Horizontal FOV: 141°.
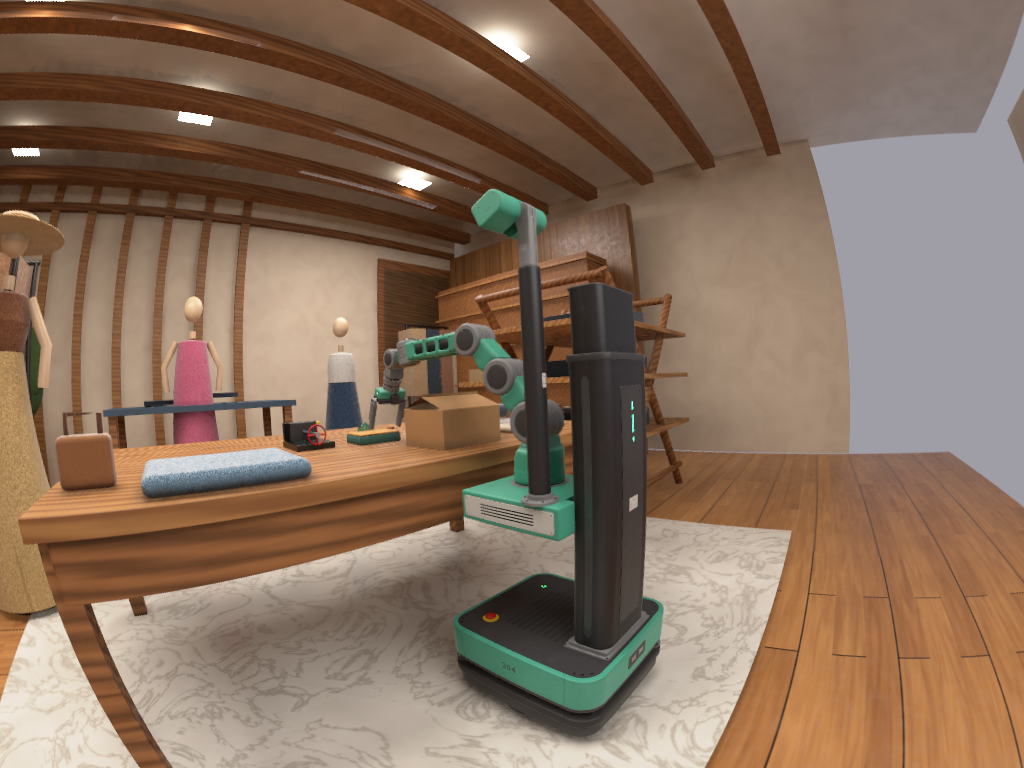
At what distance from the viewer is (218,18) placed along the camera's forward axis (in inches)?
64.75

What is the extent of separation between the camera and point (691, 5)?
2.008m

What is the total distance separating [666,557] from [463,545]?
45.93 inches

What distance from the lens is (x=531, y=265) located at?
2.988 feet

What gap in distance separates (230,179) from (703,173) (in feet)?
20.251

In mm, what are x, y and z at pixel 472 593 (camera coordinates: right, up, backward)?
(-180, -957, -1725)

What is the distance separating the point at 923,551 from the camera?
1.246 m

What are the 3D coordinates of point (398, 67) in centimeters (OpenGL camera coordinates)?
(-99.6, 277.8, -280.6)

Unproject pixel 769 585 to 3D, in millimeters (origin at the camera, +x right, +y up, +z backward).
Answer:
(1143, -895, -1443)

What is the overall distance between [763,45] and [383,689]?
4836 millimetres

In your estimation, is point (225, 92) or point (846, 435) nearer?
point (225, 92)

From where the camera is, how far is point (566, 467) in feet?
5.248

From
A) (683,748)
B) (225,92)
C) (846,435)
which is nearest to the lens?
(683,748)

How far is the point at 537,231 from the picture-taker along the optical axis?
1.007 m

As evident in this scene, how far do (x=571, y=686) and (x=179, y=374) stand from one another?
11.167ft

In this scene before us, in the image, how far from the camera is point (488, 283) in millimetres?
5592

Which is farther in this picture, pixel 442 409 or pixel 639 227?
pixel 639 227

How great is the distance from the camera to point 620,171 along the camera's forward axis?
502.2 centimetres

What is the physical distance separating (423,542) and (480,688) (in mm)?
1444

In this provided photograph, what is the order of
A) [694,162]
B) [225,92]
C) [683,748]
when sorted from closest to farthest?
1. [683,748]
2. [225,92]
3. [694,162]

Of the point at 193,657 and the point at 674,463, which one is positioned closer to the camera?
the point at 193,657

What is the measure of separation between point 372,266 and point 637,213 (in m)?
4.040

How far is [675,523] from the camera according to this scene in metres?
2.425
